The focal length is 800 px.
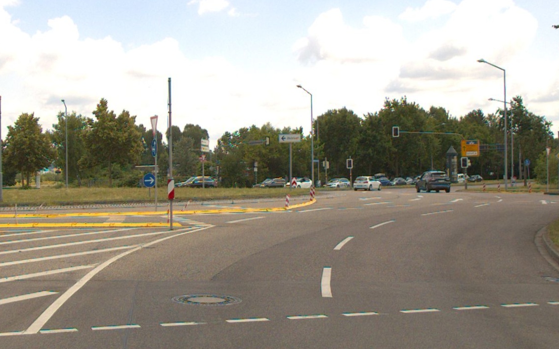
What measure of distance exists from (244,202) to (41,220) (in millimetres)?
11974

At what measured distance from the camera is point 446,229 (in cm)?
2132

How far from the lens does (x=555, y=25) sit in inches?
813

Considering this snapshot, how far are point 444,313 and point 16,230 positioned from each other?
1307 centimetres

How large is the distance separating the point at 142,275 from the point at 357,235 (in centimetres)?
850

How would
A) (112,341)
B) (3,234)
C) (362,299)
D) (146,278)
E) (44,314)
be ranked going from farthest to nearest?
(3,234)
(146,278)
(362,299)
(44,314)
(112,341)

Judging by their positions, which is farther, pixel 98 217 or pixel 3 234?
pixel 98 217

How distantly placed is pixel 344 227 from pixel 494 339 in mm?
13901

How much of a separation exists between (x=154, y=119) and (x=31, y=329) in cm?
2026

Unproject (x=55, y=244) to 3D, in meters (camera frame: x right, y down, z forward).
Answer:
(-4.51, 1.35, 15.81)

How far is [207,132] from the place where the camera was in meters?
77.9

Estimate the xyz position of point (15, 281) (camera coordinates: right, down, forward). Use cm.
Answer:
(-361, 139, 1070)

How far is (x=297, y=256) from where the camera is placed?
1455cm

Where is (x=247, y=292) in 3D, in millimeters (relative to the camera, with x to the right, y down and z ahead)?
(-407, 1435, 10159)

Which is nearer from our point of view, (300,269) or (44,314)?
(44,314)

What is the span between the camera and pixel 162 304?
9.03m

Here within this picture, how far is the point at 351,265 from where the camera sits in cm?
1341

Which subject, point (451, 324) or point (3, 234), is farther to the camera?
point (3, 234)

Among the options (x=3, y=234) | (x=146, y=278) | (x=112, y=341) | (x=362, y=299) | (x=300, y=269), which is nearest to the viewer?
(x=112, y=341)

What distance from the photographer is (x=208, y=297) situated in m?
9.64

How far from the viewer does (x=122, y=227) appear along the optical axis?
20679 millimetres

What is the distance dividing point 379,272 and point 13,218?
15243mm

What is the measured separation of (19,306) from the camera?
8786mm
